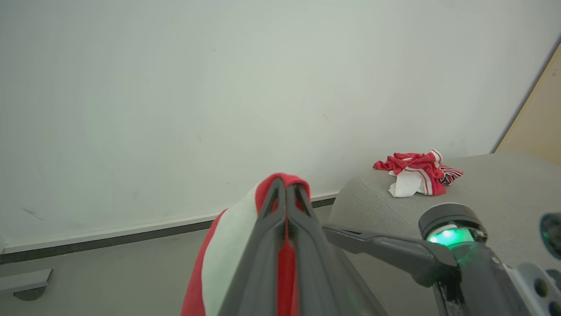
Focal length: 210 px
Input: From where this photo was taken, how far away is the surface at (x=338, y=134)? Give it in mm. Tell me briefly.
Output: Roughly 828 millimeters.
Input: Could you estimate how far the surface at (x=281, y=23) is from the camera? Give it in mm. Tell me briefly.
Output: Maybe 563 millimeters.
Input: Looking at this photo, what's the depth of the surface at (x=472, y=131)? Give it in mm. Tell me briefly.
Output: 1182 millimeters or so.
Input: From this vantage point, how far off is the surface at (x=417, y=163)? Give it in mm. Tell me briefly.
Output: Somewhere near 510 millimeters.
